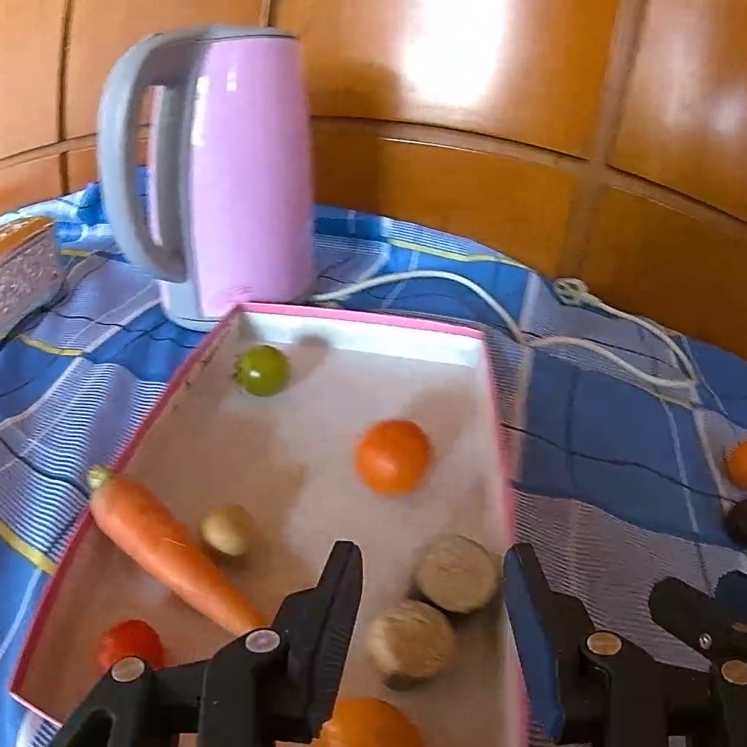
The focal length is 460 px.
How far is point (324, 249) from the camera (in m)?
0.46
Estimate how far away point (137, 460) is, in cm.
19.4
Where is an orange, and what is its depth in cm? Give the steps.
Position in the image: (393, 457)
Endpoints: (371, 488), (417, 424)
Size in pixels = √((417 - 371)² + (488 - 424)²) = 79 px
Real size ≈ 3.8 cm
Distance = focal length · real size / size in pixels = 460 · 3.8 / 79 = 22.1 cm
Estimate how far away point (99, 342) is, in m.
0.30
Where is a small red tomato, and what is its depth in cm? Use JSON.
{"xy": [130, 643], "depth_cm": 12.7}
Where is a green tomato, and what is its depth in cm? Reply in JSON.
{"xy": [263, 371], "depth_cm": 25.8}
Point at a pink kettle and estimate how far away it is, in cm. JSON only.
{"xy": [240, 168], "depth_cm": 25.6}
